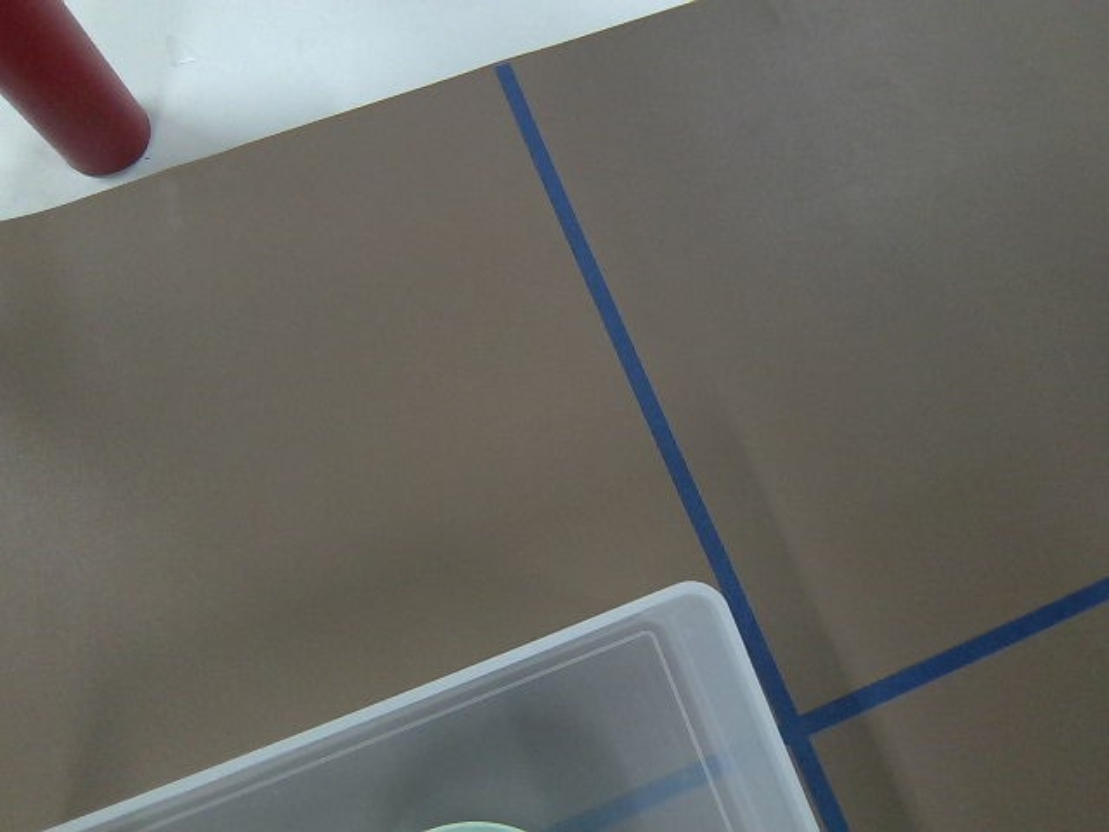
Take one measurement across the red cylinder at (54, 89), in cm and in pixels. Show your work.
Physical size ≈ 6.1 cm
Edges: (22, 114), (101, 55)
Size in pixels = √((101 − 22)² + (114 − 55)²) = 99 px
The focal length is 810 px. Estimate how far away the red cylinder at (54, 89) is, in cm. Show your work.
Distance from the camera = focal length × physical size / size in pixels = 810 × 6.1 / 99 = 49.9 cm
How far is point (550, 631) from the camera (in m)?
0.400
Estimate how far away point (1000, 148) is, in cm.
47.8
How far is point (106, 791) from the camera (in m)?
0.377
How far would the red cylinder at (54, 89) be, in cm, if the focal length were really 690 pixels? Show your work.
Distance from the camera = focal length × physical size / size in pixels = 690 × 6.1 / 99 = 42.5 cm
